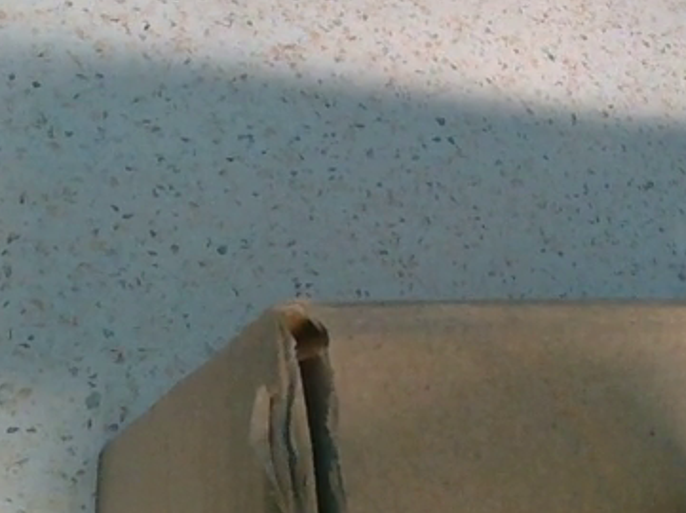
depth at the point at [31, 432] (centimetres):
20.4
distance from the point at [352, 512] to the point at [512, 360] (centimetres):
2.8
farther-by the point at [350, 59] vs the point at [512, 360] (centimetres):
20.5
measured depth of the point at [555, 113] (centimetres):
32.9
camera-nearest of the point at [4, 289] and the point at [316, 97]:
point at [4, 289]
